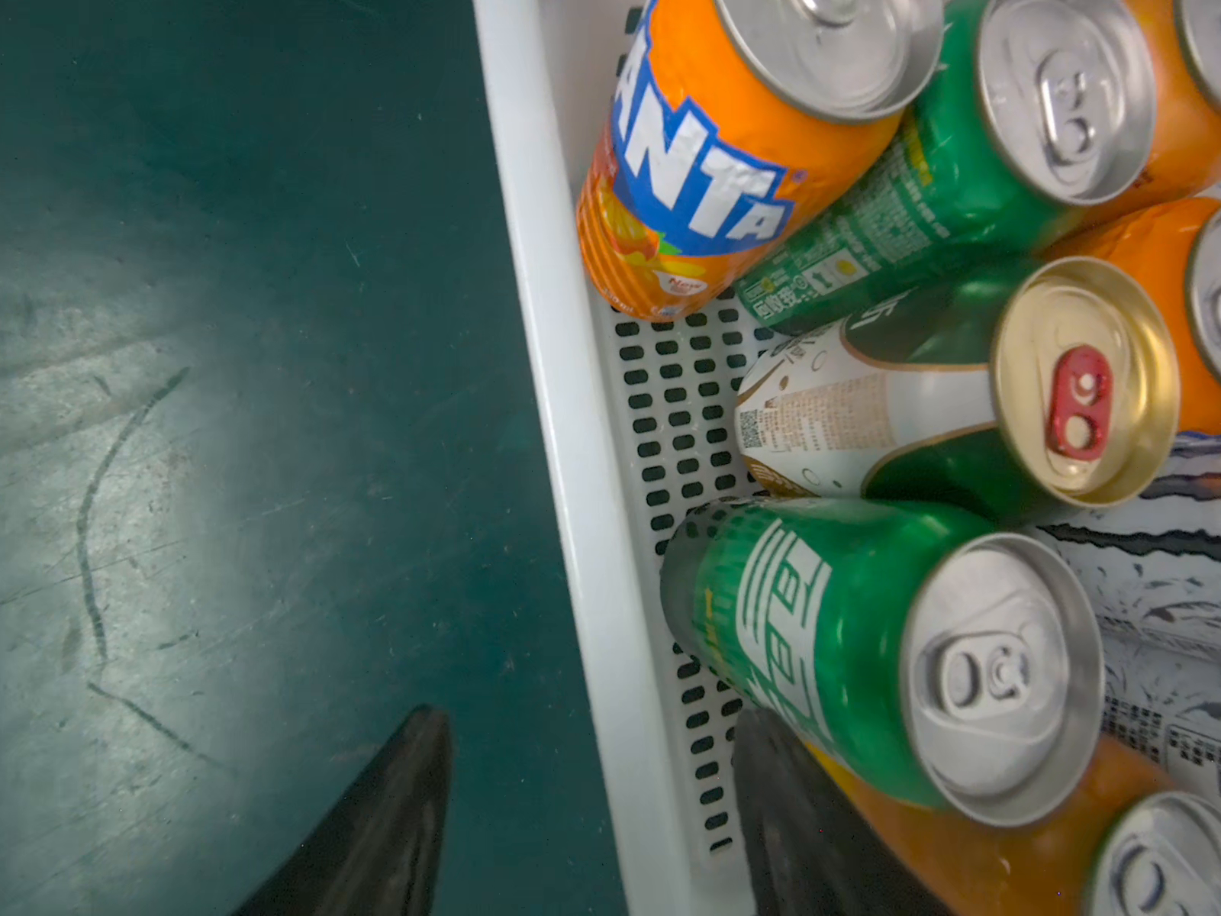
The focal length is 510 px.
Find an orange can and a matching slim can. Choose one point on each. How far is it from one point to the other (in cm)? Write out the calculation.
Orange can: at (762, 93), depth ≈ 11.5 cm
Matching slim can: at (900, 624), depth ≈ 11.4 cm
Offset across the image ≈ 11.5 cm
Depth offset = 11.5 - 11.4 = 0.1 cm
Total distance = √(offset across the image² + depth offset²) = √(11.5² + 0.1²) = 11.5 cm
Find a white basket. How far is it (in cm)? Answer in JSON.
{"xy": [640, 456], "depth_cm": 22.2}
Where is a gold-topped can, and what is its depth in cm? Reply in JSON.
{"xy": [987, 395], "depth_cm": 12.5}
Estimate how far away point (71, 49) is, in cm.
19.2
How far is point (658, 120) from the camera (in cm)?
13.3
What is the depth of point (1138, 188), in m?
0.149
